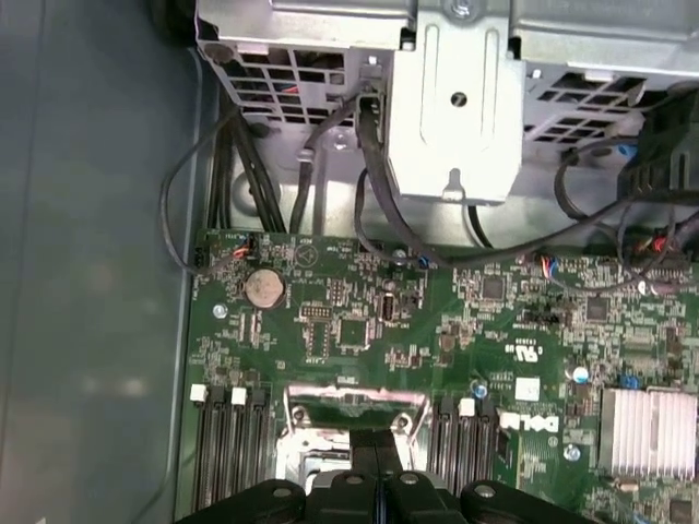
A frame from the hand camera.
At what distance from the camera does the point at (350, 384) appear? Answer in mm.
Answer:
That's 232 millimetres.
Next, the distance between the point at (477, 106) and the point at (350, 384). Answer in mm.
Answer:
Roughly 151 millimetres in a straight line.
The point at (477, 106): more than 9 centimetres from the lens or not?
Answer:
yep
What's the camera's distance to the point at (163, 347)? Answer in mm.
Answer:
Depth: 209 millimetres.
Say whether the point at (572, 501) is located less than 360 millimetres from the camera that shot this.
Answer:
yep
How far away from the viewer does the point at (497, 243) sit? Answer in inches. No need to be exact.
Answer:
I'd estimate 10 inches.
